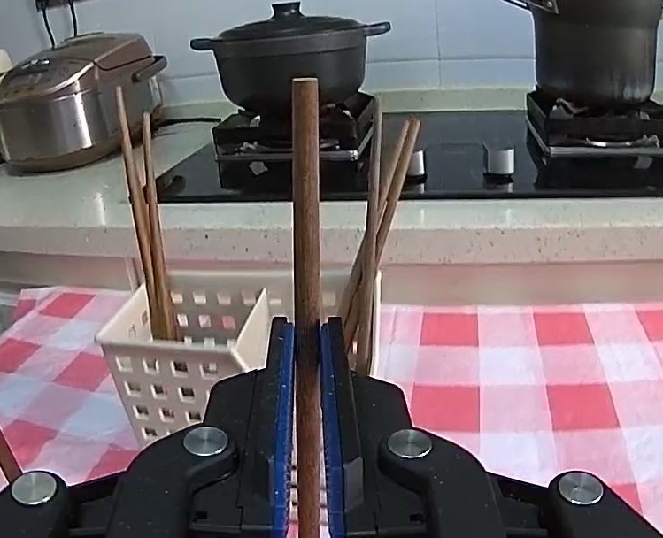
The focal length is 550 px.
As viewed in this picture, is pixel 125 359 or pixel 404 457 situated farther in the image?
pixel 125 359

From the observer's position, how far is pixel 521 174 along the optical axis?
0.612 metres

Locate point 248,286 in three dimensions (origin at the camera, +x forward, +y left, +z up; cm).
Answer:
(34.1, 5.2, -1.1)

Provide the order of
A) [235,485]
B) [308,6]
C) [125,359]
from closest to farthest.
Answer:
1. [235,485]
2. [125,359]
3. [308,6]

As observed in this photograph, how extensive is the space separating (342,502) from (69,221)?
2.089 ft

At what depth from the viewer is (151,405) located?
0.971ft

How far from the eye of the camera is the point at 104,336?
0.282 m

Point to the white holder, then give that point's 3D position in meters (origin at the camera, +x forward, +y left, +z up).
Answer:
(179, 353), at (0.273, 0.078, -0.045)

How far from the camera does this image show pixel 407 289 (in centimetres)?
56.1

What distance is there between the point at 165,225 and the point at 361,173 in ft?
0.815

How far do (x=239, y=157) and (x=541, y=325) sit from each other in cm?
46.6

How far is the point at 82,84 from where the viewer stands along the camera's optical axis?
0.792 meters

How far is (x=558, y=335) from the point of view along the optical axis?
1.604 feet

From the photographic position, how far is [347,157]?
28.44 inches

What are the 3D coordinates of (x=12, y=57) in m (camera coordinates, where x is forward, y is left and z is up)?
(1.158, 0.824, 0.528)

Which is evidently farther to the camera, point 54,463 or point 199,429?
point 54,463

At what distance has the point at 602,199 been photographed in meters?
0.533

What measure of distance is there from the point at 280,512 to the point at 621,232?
498 millimetres
